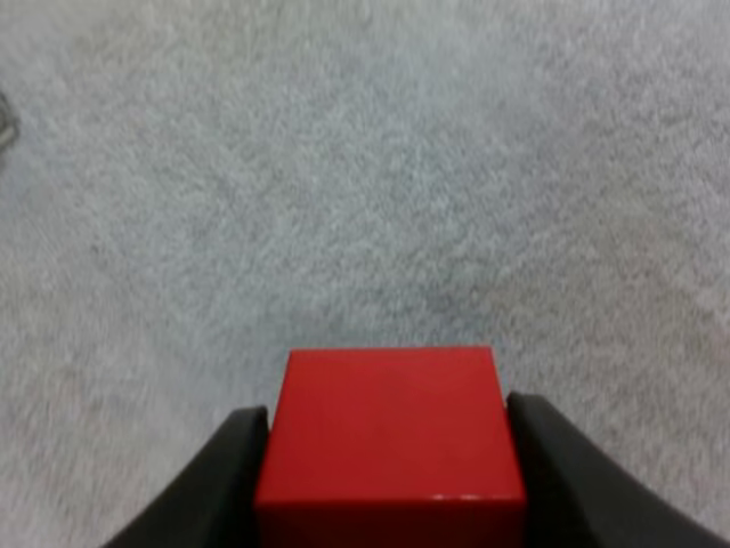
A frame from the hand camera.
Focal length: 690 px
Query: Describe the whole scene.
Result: A glossy red block sits at the bottom centre, between two dark gripper fingers. Behind it is a mottled grey surface that looks like carpet or fabric. A small part of a dark greyish object shows at the left edge.
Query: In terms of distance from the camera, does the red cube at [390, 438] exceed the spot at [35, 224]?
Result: no
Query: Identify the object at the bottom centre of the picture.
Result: A red block
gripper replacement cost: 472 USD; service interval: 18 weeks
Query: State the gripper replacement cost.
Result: The gripper replacement cost is 472 USD.
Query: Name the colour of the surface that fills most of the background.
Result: Grey
